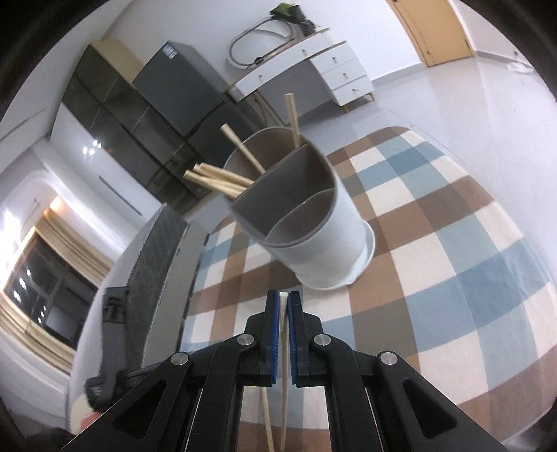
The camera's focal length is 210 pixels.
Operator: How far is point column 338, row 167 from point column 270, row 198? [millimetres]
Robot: 246
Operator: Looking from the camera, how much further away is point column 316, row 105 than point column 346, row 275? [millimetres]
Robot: 1545
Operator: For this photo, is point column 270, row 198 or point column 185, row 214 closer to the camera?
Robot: point column 270, row 198
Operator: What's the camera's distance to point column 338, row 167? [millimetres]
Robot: 409
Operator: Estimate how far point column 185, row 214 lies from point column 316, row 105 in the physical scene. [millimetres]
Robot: 1771
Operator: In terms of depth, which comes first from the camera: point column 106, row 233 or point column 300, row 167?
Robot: point column 300, row 167
